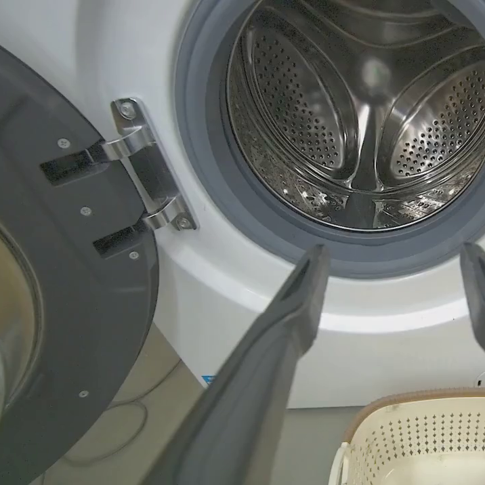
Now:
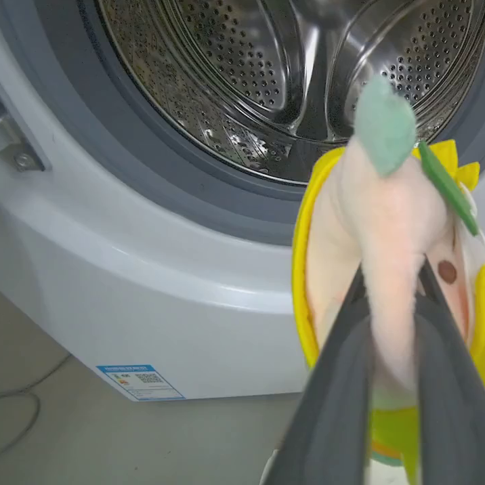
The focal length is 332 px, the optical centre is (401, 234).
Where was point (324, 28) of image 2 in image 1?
[374, 105]
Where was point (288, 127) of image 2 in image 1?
[344, 182]
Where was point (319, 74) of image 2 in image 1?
[369, 140]
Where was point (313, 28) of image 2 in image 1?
[365, 105]
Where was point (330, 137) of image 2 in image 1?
[378, 187]
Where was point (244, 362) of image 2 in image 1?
[315, 374]
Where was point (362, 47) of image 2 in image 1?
[404, 116]
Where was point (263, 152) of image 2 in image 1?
[326, 203]
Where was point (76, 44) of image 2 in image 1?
[222, 148]
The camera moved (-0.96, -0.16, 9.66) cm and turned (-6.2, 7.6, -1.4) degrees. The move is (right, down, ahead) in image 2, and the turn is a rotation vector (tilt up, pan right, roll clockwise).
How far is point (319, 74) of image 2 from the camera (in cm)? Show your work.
Match in image 1: (369, 140)
Lens distortion: small
Corrected for the turn = (369, 140) rotated by (6.2, -7.6, 1.4) degrees = (324, 96)
Disparity in y = 96 - 74 = 22 px
Pixels from centre = 96 - 234 = -138 px
Depth = (focal length * move down - pixels from centre * move ahead) / disparity = (332 * (-0.16) - (-138) * 9.66) / 22 = (-53.12 - (-1333.08)) / 22 = 1279.96 / 22 = 58.2 cm
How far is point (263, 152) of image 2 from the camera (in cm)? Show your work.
Match in image 1: (326, 203)
Lens distortion: small
Corrected for the turn = (326, 203) rotated by (6.2, -7.6, 1.4) degrees = (278, 162)
Disparity in x = 278 - 263 = 15 px
Pixels from centre = 278 - 401 = -123 px
Depth = (focal length * move right - pixels from centre * move ahead) / disparity = (332 * (-0.96) - (-123) * 9.66) / 15 = (-318.72 - (-1188.18)) / 15 = 869.46 / 15 = 58.0 cm
